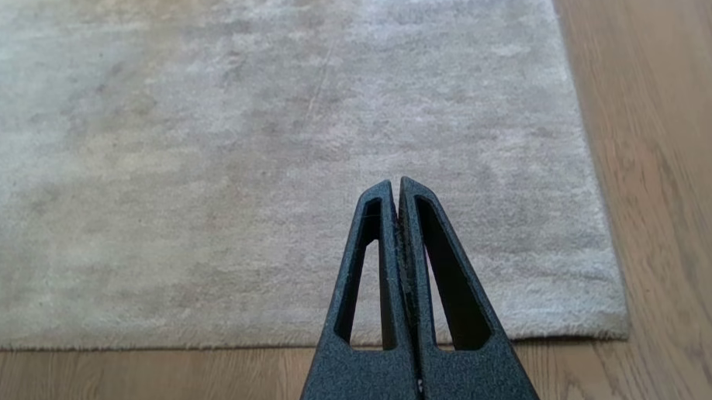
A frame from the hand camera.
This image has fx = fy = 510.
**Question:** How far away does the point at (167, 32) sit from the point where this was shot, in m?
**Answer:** 1.054m

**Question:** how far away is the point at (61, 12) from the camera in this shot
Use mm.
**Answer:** 1121mm

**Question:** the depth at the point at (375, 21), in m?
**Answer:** 1.008m

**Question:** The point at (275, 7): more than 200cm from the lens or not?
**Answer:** No

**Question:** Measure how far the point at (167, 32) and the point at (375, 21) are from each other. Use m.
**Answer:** 0.430m

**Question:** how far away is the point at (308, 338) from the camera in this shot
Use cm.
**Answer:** 70.3cm

